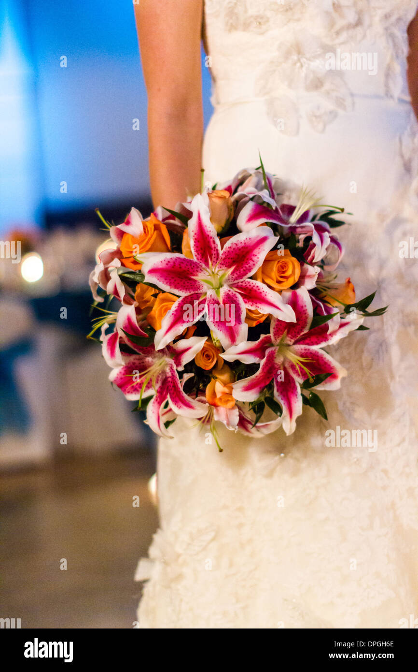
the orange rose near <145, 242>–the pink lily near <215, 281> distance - 91 millimeters
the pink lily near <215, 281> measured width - 159 millimeters
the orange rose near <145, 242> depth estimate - 942 millimeters
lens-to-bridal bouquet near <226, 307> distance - 906 millimeters
